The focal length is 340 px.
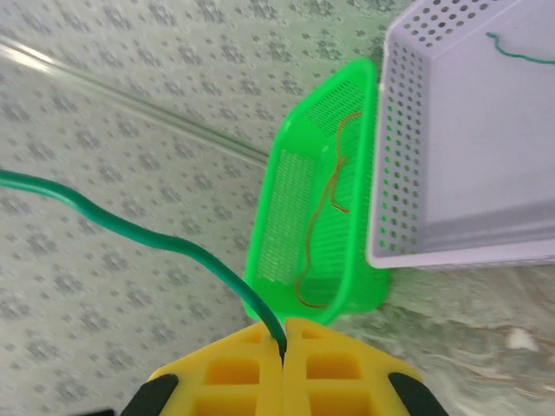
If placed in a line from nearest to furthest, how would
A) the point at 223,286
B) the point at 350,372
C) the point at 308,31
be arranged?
the point at 350,372 → the point at 308,31 → the point at 223,286

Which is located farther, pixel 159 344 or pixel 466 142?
pixel 159 344

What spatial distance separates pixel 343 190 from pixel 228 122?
1.242 feet

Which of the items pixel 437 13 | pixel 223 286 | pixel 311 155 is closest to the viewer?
pixel 437 13

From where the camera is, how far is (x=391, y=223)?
1.243ft

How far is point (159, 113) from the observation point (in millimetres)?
783

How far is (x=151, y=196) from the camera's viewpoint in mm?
743

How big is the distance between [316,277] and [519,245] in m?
0.348

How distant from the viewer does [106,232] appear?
0.679 meters

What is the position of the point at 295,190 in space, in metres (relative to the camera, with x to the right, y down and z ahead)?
(0.031, -0.034, 0.632)

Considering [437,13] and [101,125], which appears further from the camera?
[101,125]

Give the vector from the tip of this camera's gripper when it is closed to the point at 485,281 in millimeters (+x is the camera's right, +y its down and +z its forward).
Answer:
(197, 34, 229)

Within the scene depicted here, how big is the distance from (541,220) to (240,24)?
499mm

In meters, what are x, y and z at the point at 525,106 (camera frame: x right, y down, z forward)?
(0.250, -0.103, 0.338)

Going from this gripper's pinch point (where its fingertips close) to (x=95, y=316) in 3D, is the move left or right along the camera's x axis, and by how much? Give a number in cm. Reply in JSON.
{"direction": "left", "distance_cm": 34.6}

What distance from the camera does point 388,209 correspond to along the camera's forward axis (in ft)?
1.239

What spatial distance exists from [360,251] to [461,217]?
0.115 m

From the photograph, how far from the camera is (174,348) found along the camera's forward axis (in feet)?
2.257

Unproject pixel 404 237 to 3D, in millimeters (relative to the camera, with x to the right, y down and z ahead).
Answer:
(142, 33, 380)

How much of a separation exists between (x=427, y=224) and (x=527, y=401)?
0.189 m

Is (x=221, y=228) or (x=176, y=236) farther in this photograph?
(x=221, y=228)

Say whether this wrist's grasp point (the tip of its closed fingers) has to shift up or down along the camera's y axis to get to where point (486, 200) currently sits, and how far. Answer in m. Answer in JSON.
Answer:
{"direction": "up", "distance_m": 0.043}

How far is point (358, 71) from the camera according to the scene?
18.63 inches

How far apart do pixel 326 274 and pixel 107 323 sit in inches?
16.94

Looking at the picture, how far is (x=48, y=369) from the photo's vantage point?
1.896 feet

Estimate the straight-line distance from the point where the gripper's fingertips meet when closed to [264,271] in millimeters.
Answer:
486

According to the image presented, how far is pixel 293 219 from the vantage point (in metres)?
0.616
